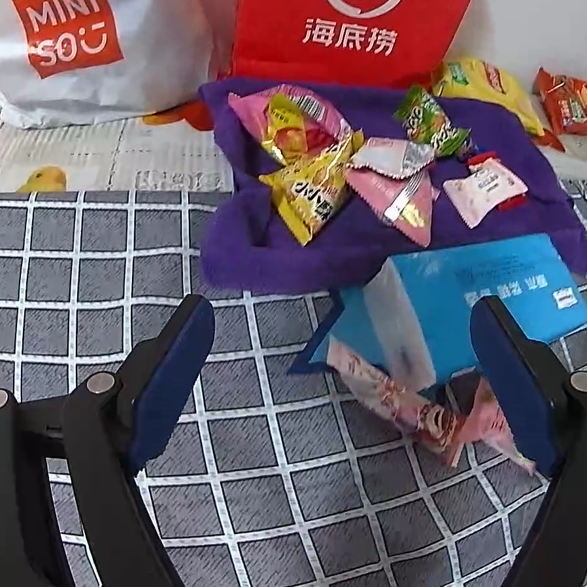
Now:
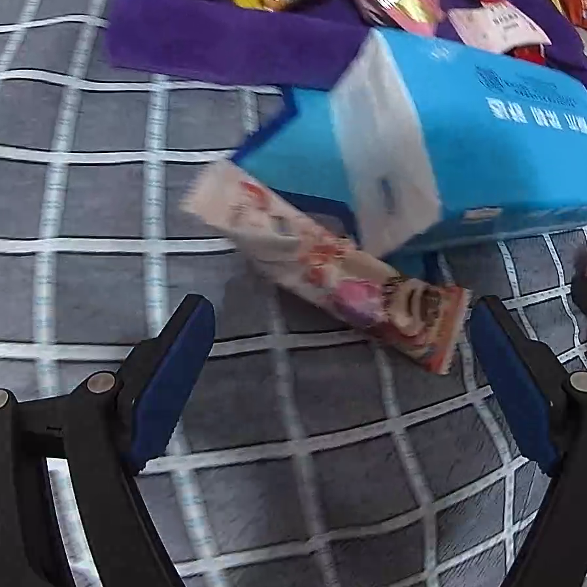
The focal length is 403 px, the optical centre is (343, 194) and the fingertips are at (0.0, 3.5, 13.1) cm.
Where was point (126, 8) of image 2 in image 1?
[217, 253]
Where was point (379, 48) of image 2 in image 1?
[392, 273]
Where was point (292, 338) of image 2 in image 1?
[359, 451]
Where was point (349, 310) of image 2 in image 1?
[404, 422]
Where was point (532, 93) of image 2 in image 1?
[498, 272]
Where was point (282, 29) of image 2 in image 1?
[325, 259]
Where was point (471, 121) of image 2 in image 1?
[453, 316]
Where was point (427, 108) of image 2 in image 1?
[424, 316]
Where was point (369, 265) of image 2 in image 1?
[413, 397]
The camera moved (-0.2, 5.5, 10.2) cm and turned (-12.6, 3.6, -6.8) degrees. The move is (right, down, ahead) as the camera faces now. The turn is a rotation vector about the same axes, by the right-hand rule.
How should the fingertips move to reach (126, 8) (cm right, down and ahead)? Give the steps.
Match in image 1: (217, 253)
Lens distortion: too large to triangulate
Depth ~ 14.8 cm
Right of the camera ~ -9.7 cm
Down from the camera ~ -8.4 cm
Offset = (right, down, depth) - fingertips = (-9.7, -8.4, 14.8) - (0.0, 3.5, 13.1) = (-9.7, -11.9, 1.7) cm
Would closing now pinch that exact spot? no
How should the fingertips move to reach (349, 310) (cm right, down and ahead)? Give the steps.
Match in image 1: (404, 422)
Lens distortion: too large to triangulate
Depth ~ 13.8 cm
Right of the camera = (x - centre x) * depth / focal length = (349 - 343) * 13.8 / 403 = 0.2 cm
Down from the camera = (y - centre y) * depth / focal length = (310 - 194) * 13.8 / 403 = 4.0 cm
Offset = (right, down, depth) - fingertips = (0.2, 4.0, 13.8) - (0.0, 3.5, 13.1) = (0.2, 0.5, 0.7) cm
Would closing now pinch that exact spot? maybe
